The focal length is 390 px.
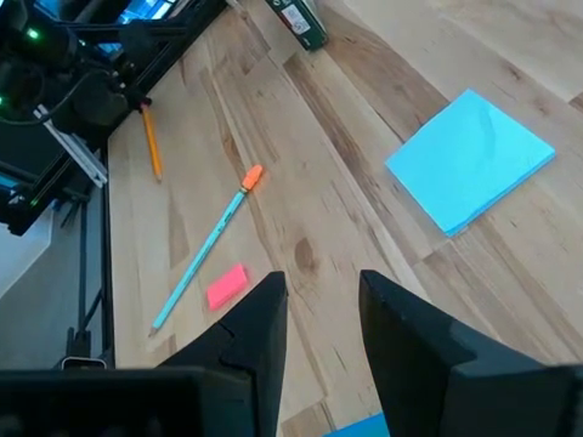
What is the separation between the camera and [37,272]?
9.367ft

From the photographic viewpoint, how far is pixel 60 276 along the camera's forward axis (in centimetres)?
259.2

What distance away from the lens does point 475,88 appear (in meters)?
0.273

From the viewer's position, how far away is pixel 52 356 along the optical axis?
2246 millimetres

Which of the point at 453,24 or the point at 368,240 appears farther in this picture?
the point at 453,24

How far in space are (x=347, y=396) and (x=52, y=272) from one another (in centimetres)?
297.7

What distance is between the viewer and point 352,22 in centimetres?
38.1

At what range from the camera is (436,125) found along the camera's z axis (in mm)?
273

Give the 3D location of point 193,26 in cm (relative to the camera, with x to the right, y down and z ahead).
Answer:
(-14.4, -28.4, 58.1)

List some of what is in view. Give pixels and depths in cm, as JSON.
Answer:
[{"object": "blue notepad", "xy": [471, 159], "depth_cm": 24.9}]

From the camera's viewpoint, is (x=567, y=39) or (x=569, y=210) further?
(x=567, y=39)

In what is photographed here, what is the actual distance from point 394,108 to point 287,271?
0.502 ft

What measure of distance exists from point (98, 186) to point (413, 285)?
523 mm

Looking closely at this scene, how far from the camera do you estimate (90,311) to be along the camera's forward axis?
45.9cm

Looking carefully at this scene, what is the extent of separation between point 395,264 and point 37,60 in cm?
43.9

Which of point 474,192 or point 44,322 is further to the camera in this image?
point 44,322

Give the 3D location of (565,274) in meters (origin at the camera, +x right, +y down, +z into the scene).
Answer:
(0.140, 0.029, 0.200)

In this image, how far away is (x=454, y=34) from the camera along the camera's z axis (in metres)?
0.301
